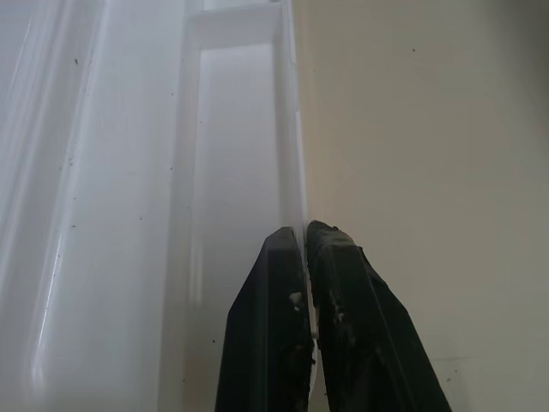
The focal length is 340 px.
Q: Range to the spot at pixel column 234, row 124? Report lengths in inches. Just the number.
A: 4.9
Q: how far the spot at pixel column 168, row 157 from the spot at pixel column 427, row 263
Report lengths in inches. Just the number.
A: 3.7
Q: What's the range from the camera to the spot at pixel column 57, row 234? Report lengths in inches. Just the number.
A: 4.4
Q: Estimate the camera's range to the spot at pixel column 15, row 310. Report lengths in inches. Just the number.
A: 4.0
